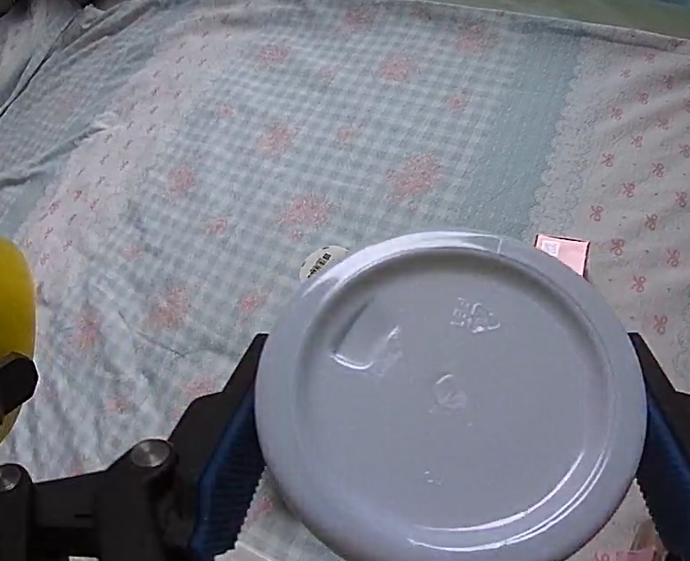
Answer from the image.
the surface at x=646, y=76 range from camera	467 mm
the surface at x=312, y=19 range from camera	660 mm
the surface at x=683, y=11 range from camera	505 mm
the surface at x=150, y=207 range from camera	578 mm
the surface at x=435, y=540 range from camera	76 mm
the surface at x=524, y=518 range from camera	76 mm
